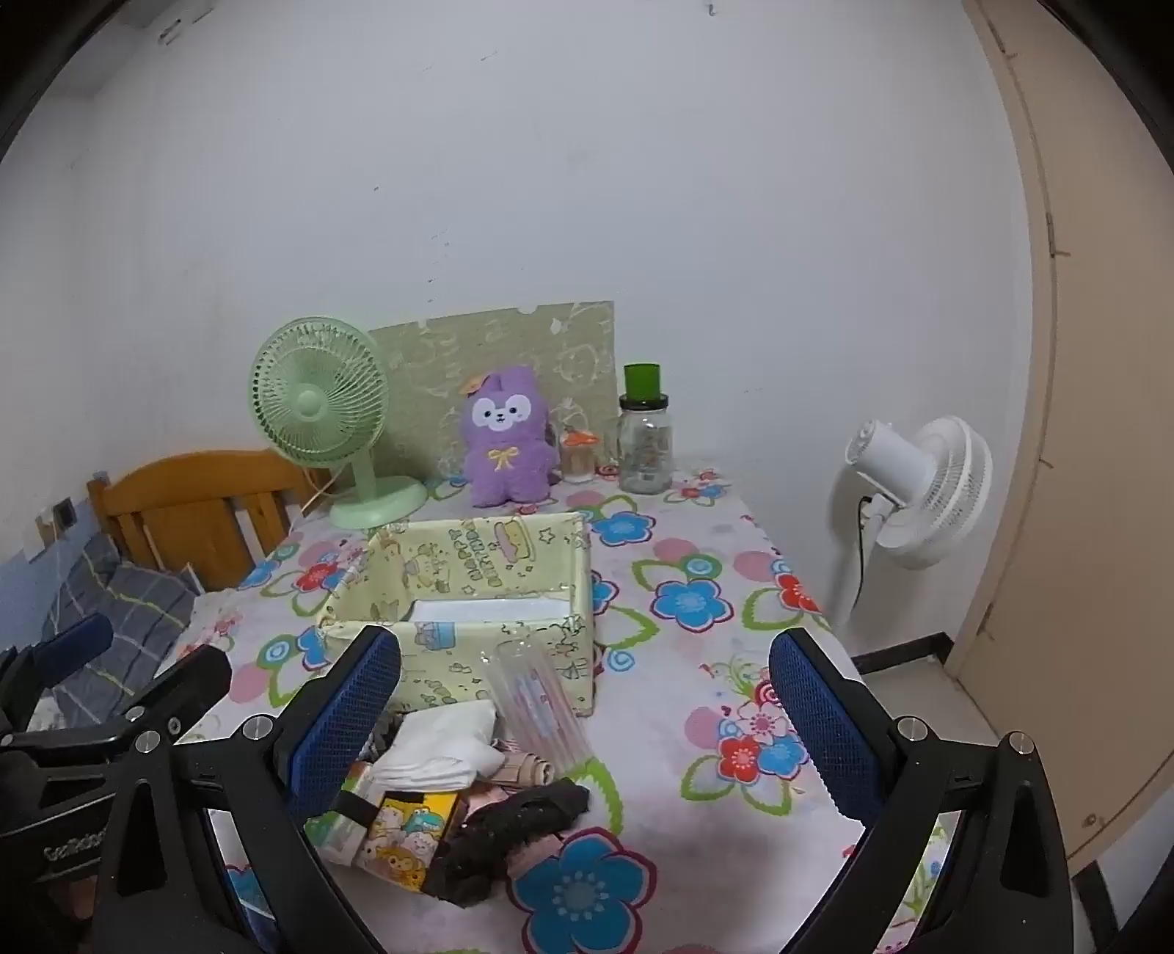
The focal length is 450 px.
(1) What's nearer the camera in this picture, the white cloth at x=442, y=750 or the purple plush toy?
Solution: The white cloth
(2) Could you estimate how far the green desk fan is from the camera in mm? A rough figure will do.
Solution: Approx. 505 mm
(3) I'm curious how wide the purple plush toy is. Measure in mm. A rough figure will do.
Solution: Approx. 124 mm
